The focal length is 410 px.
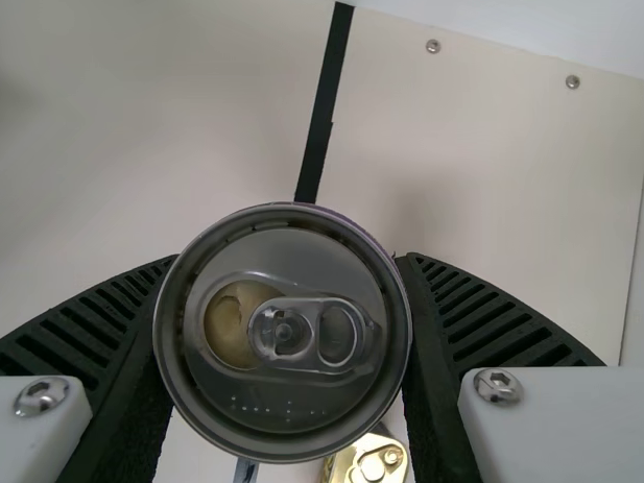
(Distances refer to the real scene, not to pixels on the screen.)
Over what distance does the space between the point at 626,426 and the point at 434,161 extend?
33.5cm

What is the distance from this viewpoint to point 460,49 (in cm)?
38.1

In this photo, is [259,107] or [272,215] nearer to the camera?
[272,215]

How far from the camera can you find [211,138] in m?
0.36

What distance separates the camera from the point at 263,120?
0.36 meters

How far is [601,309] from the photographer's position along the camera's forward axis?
0.37 m

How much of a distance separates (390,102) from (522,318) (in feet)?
1.05

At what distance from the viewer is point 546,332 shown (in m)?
0.08

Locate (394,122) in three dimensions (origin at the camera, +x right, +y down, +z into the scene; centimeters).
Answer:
(6.5, -10.8, 37.0)

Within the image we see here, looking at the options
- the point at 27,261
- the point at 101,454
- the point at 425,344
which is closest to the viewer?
the point at 101,454

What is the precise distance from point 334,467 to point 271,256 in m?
0.27

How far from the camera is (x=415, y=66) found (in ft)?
1.24

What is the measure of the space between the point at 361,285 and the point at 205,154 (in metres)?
0.30

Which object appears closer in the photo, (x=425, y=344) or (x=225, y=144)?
(x=425, y=344)

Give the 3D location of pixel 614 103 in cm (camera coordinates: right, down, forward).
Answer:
(28.3, -13.3, 39.0)

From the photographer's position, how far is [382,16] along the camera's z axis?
37.8 centimetres

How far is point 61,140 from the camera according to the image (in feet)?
1.13

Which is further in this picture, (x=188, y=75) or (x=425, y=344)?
(x=188, y=75)

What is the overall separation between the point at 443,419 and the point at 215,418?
46 millimetres

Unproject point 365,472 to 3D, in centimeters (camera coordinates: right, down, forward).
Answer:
(3.2, 16.9, 29.9)

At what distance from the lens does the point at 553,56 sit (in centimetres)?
38.8

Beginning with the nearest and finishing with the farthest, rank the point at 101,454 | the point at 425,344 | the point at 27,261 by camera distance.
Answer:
1. the point at 101,454
2. the point at 425,344
3. the point at 27,261

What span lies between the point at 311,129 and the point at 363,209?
0.08 meters
